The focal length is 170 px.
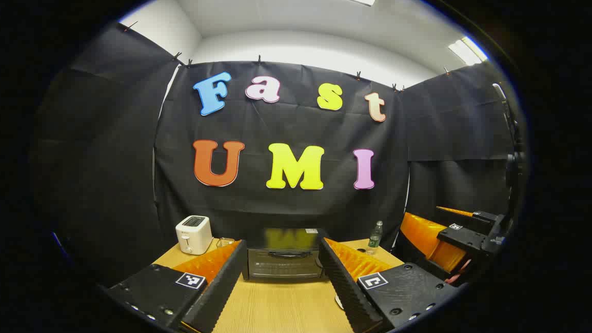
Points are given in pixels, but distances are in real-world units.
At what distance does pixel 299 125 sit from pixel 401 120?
786 millimetres

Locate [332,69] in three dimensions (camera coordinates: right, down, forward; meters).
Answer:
(0.284, -0.828, 1.004)

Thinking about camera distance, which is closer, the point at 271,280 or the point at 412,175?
the point at 271,280

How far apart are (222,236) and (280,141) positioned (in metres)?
0.708

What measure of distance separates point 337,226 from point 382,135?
73.1cm

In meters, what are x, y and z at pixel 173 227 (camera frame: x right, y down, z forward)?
(-0.731, 0.409, 0.713)

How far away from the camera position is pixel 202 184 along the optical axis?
2.626 ft

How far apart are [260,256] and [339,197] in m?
0.640

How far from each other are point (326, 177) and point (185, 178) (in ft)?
2.651

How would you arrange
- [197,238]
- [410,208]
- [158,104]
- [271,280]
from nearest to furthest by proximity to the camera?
[271,280] → [197,238] → [158,104] → [410,208]

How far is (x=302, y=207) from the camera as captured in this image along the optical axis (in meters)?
0.899

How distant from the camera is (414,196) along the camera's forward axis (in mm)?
866

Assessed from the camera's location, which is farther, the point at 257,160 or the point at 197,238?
the point at 257,160

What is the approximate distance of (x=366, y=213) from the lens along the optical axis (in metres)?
0.941

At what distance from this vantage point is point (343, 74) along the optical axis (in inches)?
40.15

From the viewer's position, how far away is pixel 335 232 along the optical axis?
0.911 m

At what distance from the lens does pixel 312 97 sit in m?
0.967

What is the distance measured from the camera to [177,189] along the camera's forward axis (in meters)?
0.730

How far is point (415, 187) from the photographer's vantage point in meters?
0.876

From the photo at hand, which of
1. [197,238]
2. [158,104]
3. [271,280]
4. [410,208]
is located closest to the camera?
[271,280]

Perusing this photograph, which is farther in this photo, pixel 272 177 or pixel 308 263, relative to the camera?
pixel 272 177

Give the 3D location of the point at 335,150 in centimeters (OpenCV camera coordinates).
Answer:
(23.6, -11.2, 96.1)

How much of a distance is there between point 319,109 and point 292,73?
0.364 m
